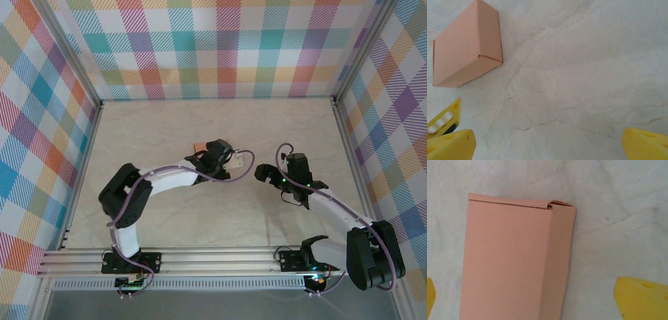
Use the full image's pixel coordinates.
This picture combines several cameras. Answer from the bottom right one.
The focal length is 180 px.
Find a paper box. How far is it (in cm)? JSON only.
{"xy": [511, 264], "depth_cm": 14.9}
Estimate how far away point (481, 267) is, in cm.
17.3
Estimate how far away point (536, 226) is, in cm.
13.3
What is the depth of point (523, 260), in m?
0.141
